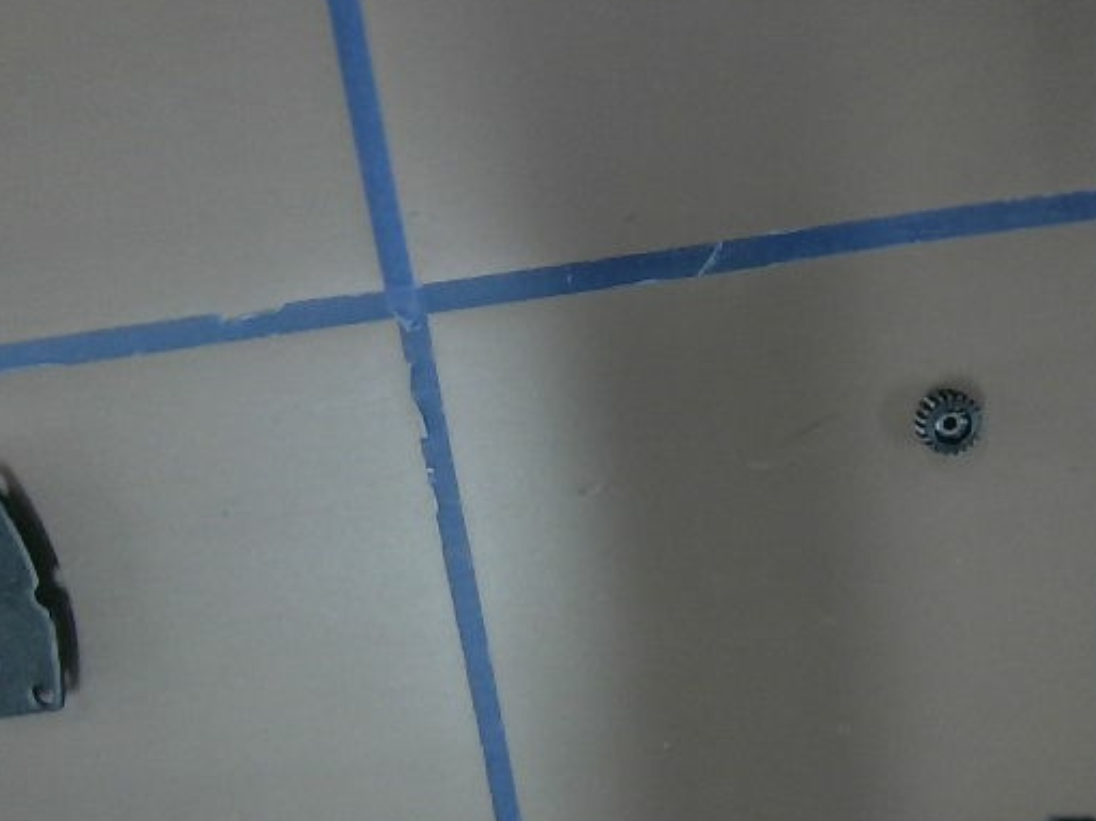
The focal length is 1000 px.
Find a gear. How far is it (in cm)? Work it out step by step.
Position in the image: (950, 413)
Endpoints: (916, 410), (977, 431)
Size in the image = sqrt((977 - 916)^2 + (431 - 410)^2) = 65 px
Real size ≈ 2.3 cm
Depth = focal length * real size / size in the image = 1000 * 2.3 / 65 = 35.4 cm
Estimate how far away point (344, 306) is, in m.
0.335
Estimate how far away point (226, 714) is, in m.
0.378
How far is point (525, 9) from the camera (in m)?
0.310
